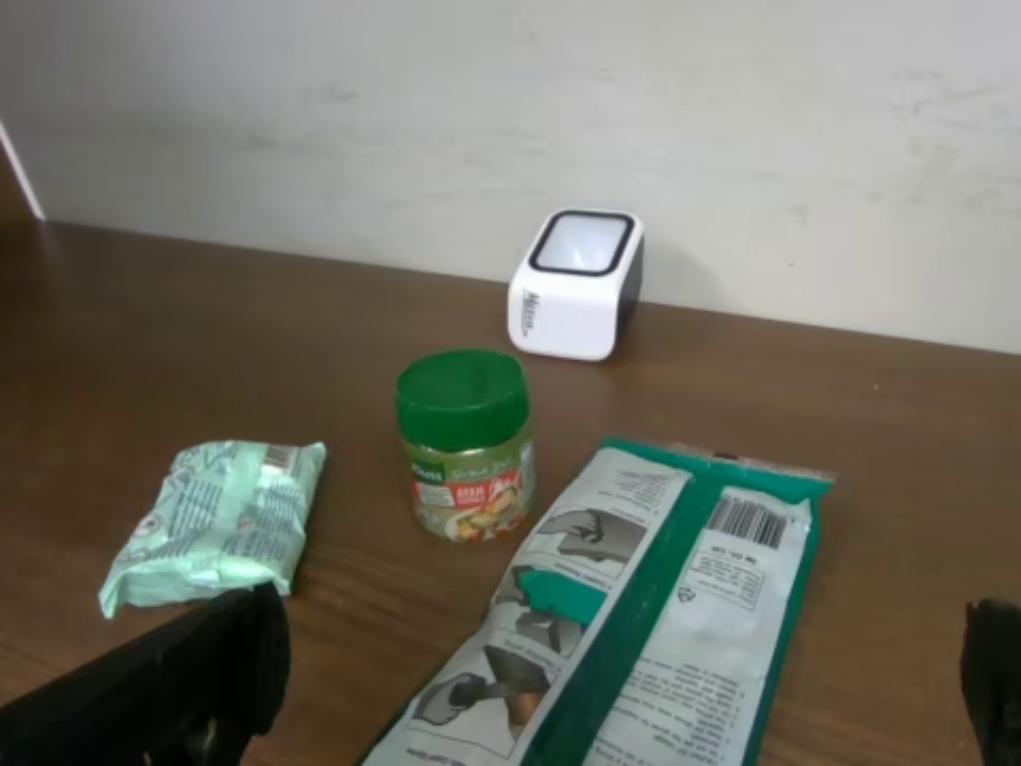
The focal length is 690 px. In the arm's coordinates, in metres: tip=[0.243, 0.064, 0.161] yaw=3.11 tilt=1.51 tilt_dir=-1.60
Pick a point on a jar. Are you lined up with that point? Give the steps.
Jar: at (460, 386)
Going straight down, the gripper lands: below the picture
Offset right in the picture ≈ -0.075 m
Offset up in the picture ≈ 0.232 m
Picture right, in the arm's axes = (cos(yaw), sin(yaw)) = (cos(3.11), sin(3.11)) = (-1.000, 0.032)
Picture up, in the arm's axes = (-sin(yaw), cos(yaw)) = (-0.032, -1.000)
Move = offset right · picture right + offset up · picture up = -0.075 · (-1.000, 0.032) + 0.232 · (-0.032, -1.000) = (0.068, -0.234) m
Target = tip + move = (0.243, 0.064) + (0.068, -0.234) = (0.311, -0.170) m
Length of the move = √(0.068² + (-0.234)²) = 0.244 m
Lined up (within 0.02 m)? 0.244 ≥ 0.02, so no
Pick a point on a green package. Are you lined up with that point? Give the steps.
Green package: at (215, 541)
Going straight down, the gripper lands: below the picture
Offset right in the picture ≈ -0.184 m
Offset up in the picture ≈ 0.176 m
Picture right, in the arm's axes = (cos(yaw), sin(yaw)) = (cos(3.11), sin(3.11)) = (-1.000, 0.032)
Picture up, in the arm's axes = (-sin(yaw), cos(yaw)) = (-0.032, -1.000)
Move = offset right · picture right + offset up · picture up = -0.184 · (-1.000, 0.032) + 0.176 · (-0.032, -1.000) = (0.178, -0.182) m
Target = tip + move = (0.243, 0.064) + (0.178, -0.182) = (0.421, -0.118) m
Length of the move = √(0.178² + (-0.182)²) = 0.255 m
Lined up (within 0.02 m)? 0.255 ≥ 0.02, so no
